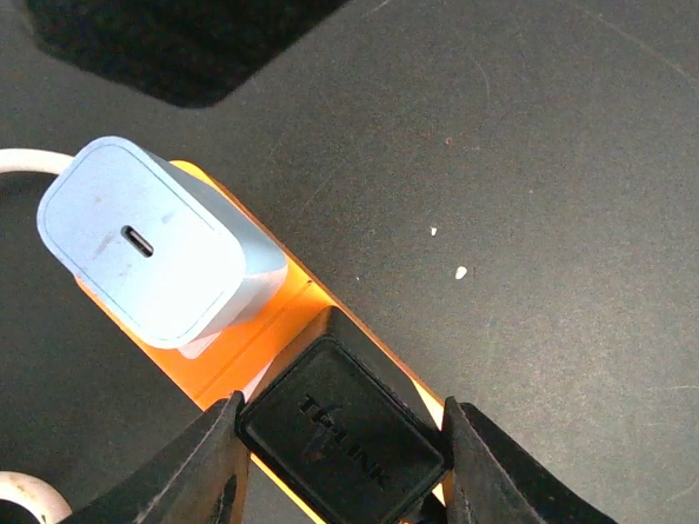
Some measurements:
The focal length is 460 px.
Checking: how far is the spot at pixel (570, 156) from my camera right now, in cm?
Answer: 16.5 centimetres.
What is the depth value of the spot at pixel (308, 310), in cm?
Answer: 13.1 centimetres.
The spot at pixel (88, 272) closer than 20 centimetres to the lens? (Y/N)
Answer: Y.
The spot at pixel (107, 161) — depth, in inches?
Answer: 3.5 inches.
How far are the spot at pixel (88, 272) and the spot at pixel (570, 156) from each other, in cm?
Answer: 15.5 centimetres.
